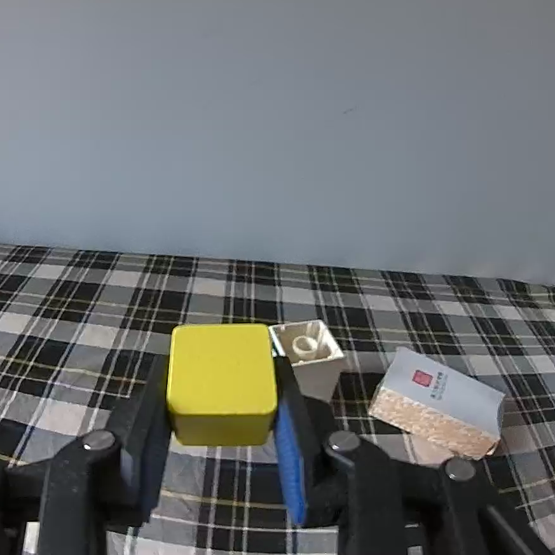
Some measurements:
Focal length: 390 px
Would you mind estimating how wide the yellow block is in millimetres? Reply in plain English.
My estimate is 28mm.
